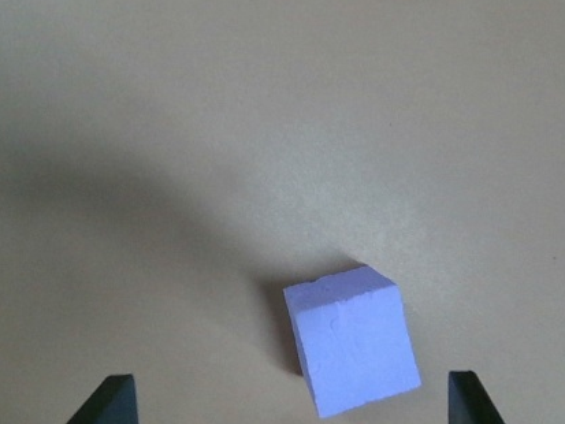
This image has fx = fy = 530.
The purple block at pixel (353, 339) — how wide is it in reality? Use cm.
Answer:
6.1 cm
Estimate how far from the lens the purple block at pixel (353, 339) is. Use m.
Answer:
0.284 m
